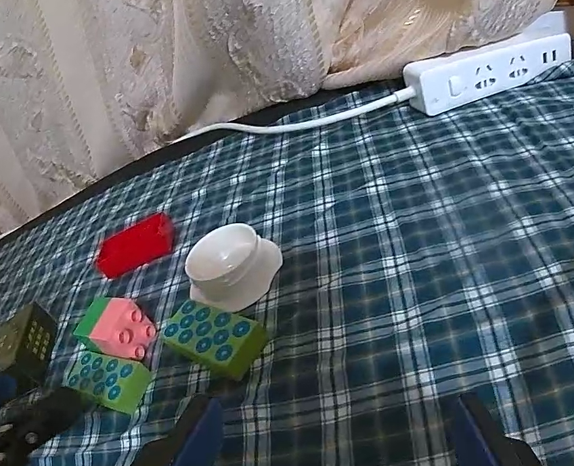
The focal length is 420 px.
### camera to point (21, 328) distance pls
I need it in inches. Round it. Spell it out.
eleven inches

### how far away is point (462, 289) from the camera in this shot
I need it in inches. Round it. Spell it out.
eight inches

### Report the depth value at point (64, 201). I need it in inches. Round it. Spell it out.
twenty-one inches

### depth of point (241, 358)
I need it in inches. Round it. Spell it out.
eight inches

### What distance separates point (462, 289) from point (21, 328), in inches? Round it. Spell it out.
twelve inches

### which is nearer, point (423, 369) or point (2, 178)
point (423, 369)

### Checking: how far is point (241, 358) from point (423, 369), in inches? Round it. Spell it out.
three inches

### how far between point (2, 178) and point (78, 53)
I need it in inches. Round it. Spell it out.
nine inches

